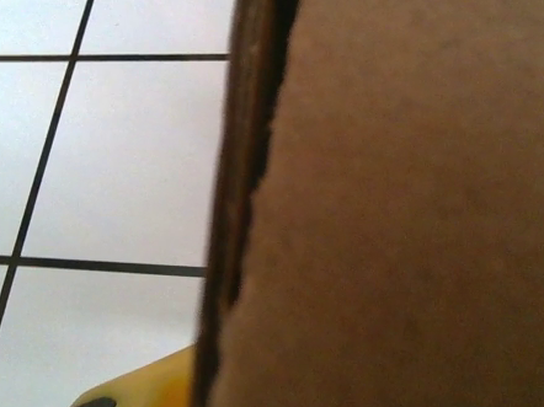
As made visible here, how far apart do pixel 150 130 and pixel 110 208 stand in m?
0.038

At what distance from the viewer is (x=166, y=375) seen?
73mm

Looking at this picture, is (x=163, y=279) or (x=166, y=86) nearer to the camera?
(x=163, y=279)

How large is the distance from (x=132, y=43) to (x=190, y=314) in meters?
0.133

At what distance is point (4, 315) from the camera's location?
19.2cm

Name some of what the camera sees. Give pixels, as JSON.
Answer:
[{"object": "doubled cardboard wall", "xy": [437, 217]}]

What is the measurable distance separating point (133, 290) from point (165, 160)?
2.18 inches

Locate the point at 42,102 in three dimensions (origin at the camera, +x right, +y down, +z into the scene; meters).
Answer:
(-0.108, -0.047, 0.225)

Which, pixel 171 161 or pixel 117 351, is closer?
pixel 117 351

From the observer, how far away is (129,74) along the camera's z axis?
0.740ft

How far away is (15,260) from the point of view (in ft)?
0.654

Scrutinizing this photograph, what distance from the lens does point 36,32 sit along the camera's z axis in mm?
242

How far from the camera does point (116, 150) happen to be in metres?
0.212

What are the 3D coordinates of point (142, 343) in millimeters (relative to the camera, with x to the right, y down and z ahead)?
(-48, 51, 182)

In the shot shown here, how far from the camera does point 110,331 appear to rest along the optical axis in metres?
0.185

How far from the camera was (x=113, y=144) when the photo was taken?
213 mm

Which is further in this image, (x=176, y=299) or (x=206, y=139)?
(x=206, y=139)

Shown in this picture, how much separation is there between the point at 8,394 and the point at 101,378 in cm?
3.5
